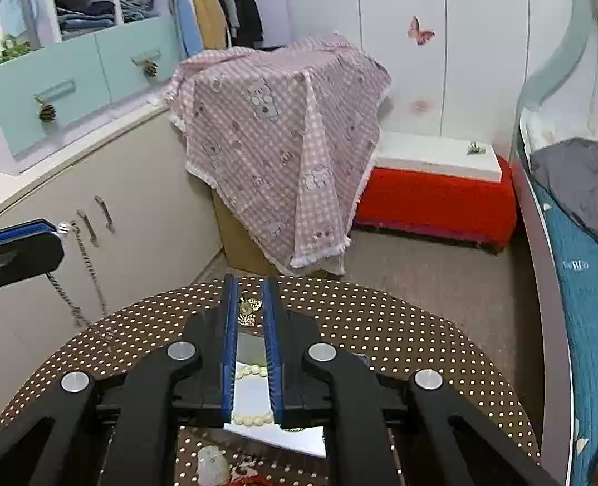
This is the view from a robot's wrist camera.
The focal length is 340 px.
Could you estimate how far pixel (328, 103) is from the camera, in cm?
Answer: 96.0
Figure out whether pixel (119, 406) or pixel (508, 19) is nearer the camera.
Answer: pixel (119, 406)
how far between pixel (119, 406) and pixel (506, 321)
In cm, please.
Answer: 139.9
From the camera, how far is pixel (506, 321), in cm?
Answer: 113.8
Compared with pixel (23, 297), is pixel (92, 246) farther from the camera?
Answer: Yes
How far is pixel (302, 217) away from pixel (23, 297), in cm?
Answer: 80.5
